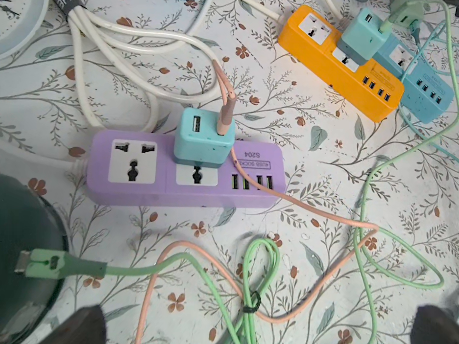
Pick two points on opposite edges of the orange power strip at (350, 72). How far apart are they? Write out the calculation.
Actual size ≈ 15.5 cm
Edges: (288, 20), (394, 108)
Size in the image = √((394 - 288)² + (108 - 20)²) = 138 px
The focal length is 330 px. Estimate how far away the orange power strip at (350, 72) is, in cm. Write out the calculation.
Distance from the camera = focal length × actual size / size in the image = 330 × 15.5 / 138 = 37.1 cm
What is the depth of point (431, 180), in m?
0.384
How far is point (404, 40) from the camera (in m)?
0.478
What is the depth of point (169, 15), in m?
0.354
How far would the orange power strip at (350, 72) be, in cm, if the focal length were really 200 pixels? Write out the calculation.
Distance from the camera = focal length × actual size / size in the image = 200 × 15.5 / 138 = 22.5 cm
